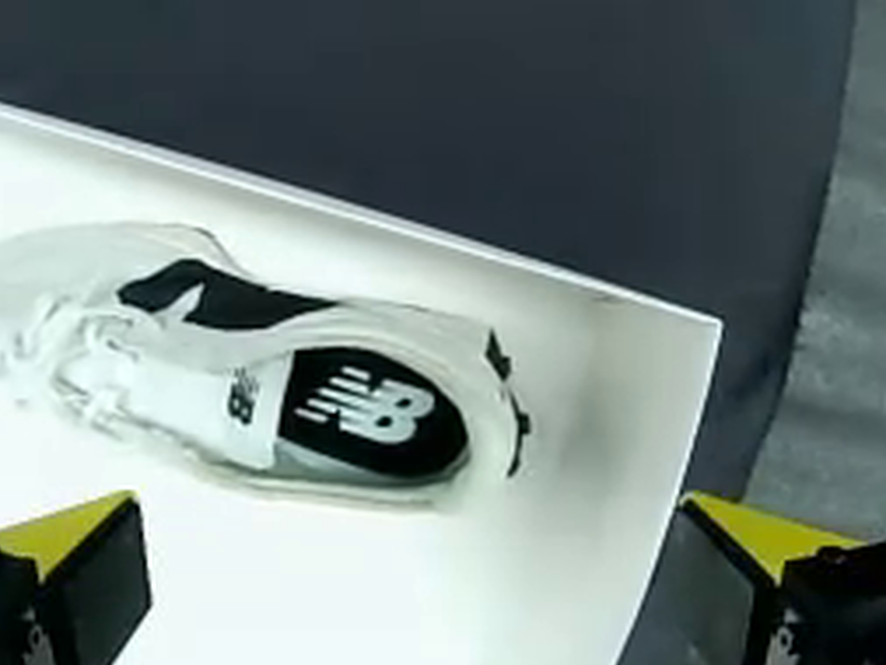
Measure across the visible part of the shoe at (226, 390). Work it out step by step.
Physical span ≈ 7.8 cm
Opposite edges: (202, 462), (261, 286)
Span in pixels = √((261 - 202)² + (462 - 286)²) = 186 px
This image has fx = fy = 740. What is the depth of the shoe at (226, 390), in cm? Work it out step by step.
Distance = focal length × physical span / span in pixels = 740 × 7.8 / 186 = 31.0 cm
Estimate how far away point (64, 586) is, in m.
0.076
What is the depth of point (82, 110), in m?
0.380
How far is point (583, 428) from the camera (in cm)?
35.4
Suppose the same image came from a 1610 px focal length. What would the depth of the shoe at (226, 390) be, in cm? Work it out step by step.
Distance = focal length × physical span / span in pixels = 1610 × 7.8 / 186 = 67.5 cm
